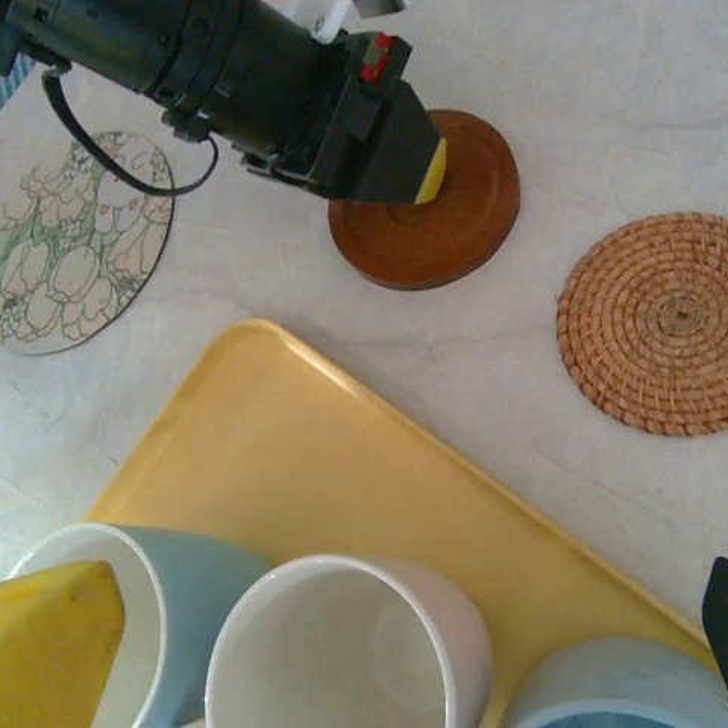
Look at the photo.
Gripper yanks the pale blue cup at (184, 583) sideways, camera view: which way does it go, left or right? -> Right.
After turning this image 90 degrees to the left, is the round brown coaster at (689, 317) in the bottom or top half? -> Top.
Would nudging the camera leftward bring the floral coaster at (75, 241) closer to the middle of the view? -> Yes.
